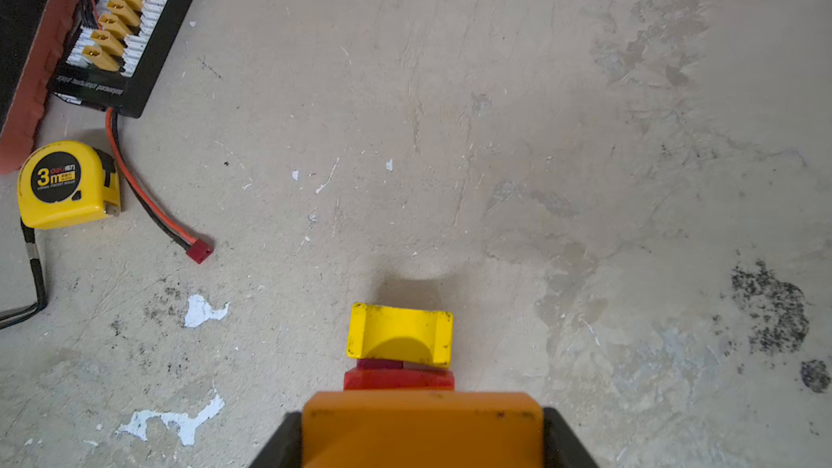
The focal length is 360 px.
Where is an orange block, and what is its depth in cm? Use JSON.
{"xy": [421, 466], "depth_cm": 8.1}
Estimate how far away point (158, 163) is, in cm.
28.0
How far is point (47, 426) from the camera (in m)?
0.24
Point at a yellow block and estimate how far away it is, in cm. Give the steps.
Location: (389, 333)
Edges: (349, 329), (452, 340)
Apparent span = sqrt((452 - 349)^2 + (340 - 329)^2) = 104 px
Actual span: about 5.7 cm
Distance = focal length * actual span / apparent span = 360 * 5.7 / 104 = 19.7 cm
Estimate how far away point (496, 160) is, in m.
0.27
